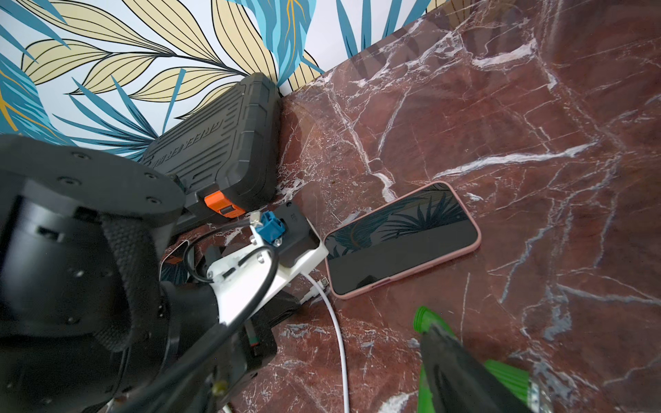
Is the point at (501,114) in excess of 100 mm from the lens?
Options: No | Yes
Yes

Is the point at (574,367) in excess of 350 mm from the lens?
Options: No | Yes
No

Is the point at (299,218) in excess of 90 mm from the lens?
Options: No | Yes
Yes

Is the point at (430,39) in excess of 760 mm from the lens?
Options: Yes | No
No

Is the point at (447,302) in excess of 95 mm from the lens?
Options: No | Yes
Yes

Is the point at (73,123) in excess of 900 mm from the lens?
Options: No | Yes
No

